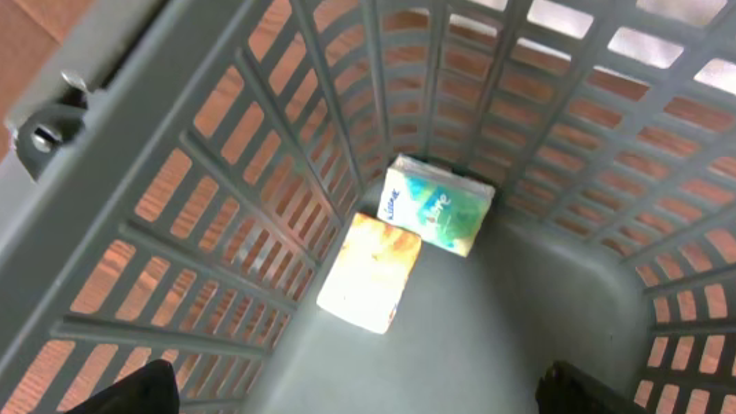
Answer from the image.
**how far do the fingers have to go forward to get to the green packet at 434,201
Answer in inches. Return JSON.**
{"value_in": 8.4}

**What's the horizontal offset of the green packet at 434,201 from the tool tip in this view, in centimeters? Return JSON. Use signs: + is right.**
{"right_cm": 5.6}

